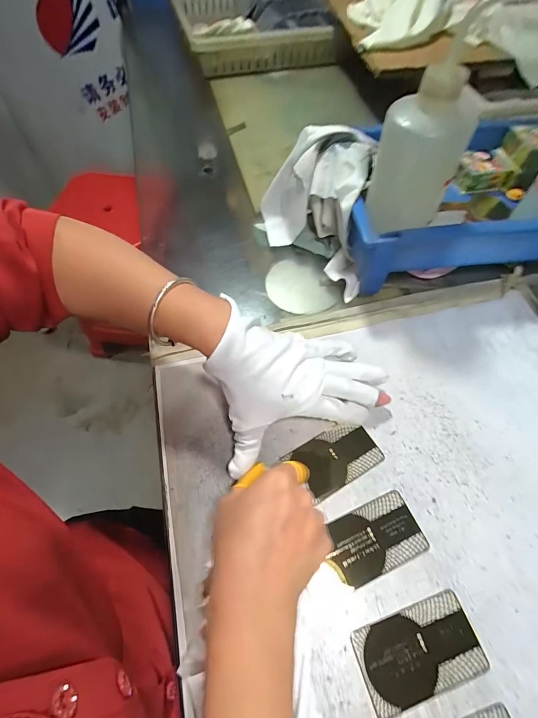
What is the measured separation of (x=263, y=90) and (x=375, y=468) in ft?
2.774

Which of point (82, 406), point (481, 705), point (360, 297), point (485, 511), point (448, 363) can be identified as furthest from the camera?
point (82, 406)

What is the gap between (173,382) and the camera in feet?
1.112

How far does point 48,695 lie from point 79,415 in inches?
46.09

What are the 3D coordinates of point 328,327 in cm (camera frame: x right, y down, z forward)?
(6.6, -3.4, 37.6)

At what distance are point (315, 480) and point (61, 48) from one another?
166.3 cm

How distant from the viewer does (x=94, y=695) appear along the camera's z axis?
0.493 ft

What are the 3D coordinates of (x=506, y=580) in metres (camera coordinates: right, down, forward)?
(0.184, 0.171, 0.258)

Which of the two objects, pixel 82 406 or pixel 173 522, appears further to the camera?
pixel 82 406

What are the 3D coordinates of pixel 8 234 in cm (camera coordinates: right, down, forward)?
(-18.3, -8.7, 24.1)

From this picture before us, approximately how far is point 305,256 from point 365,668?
0.415 metres

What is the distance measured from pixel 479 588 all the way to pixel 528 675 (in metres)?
0.054

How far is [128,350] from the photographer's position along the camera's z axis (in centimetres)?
124.1

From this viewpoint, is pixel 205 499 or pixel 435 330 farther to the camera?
pixel 435 330

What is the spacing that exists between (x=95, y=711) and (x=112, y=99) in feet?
5.168

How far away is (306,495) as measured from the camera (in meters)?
0.232

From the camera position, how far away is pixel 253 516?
0.695 ft

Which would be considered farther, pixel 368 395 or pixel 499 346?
pixel 499 346

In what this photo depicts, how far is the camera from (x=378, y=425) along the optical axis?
1.050 feet

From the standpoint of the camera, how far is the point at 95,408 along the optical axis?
116.7cm

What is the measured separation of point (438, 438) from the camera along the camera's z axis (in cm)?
31.4

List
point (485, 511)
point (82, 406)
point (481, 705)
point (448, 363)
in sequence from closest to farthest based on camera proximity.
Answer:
point (481, 705), point (485, 511), point (448, 363), point (82, 406)

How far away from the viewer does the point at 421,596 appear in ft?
0.824
